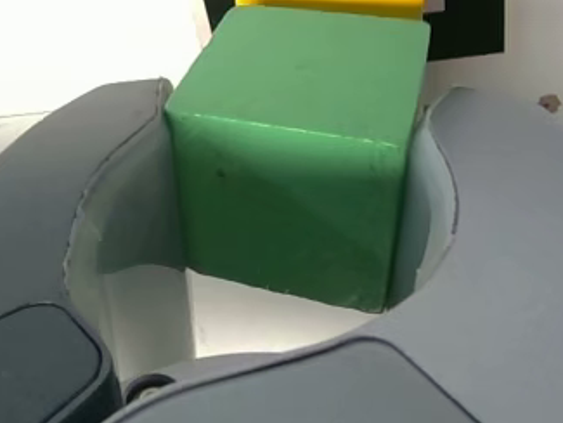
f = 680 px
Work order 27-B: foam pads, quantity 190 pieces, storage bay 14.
Query: how far away is the surface at 208,243 from the camera in this shot
I need it in millimeters.
Result: approx. 120 millimeters
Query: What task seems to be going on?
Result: The gripper seems to be picking up or placing a green block.
Query: Can you see whether the surface at 375,359 or the surface at 522,39 is farther from the camera?
Result: the surface at 522,39
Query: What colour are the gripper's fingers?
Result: Grey
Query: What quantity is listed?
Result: 190 pieces
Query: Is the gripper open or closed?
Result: Closed around a block
Query: Tell me how far into the scene the green cube at 300,158 sits, measured from the camera. I need it in millimeters.
Result: approx. 105 millimeters
